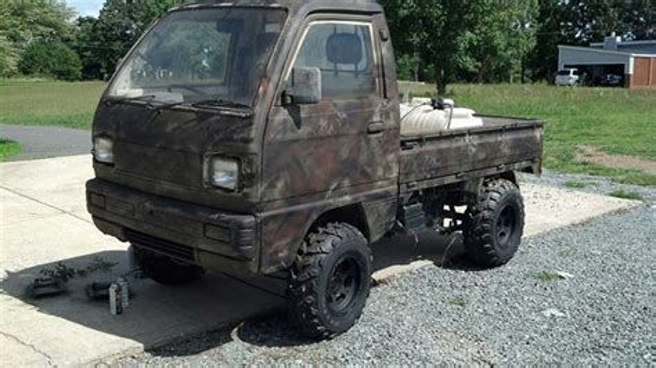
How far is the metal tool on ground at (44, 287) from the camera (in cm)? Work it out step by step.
Opposite edges: (26, 289), (66, 283)
True size ≈ 31.9 cm
Apparent size = √((66 - 26)² + (289 - 283)²) = 40 px
Focal length ≈ 750 px
Depth = focal length · true size / apparent size = 750 · 31.9 / 40 = 598.1 cm
